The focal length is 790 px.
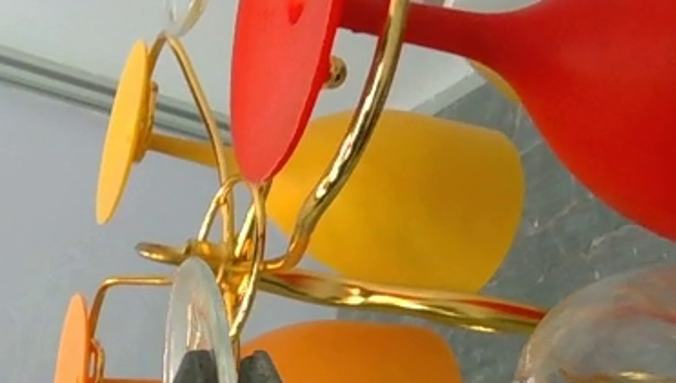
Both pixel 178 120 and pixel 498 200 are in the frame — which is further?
pixel 178 120

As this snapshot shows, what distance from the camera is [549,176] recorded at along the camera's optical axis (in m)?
0.618

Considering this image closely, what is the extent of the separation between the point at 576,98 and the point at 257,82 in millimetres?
70

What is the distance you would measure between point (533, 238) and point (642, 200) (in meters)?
0.436

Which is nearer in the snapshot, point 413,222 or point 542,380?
point 542,380

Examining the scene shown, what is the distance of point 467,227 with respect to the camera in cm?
33.6

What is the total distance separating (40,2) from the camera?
73.0 centimetres

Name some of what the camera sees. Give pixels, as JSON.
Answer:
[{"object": "yellow wine glass", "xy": [420, 213]}]

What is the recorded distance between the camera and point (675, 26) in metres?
0.175

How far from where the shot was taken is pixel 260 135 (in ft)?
0.524

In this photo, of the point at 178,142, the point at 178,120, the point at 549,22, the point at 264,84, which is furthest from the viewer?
the point at 178,120

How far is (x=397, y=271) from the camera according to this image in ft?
1.095

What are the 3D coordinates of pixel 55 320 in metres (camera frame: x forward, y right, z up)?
(0.780, -0.294, -0.133)

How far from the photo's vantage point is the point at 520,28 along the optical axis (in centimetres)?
18.9

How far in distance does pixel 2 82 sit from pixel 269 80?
0.743m

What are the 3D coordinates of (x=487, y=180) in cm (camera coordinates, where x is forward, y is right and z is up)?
(34.2, 6.1, 0.4)

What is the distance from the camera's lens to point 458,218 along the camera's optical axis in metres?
0.334

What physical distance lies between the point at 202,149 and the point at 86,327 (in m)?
0.087
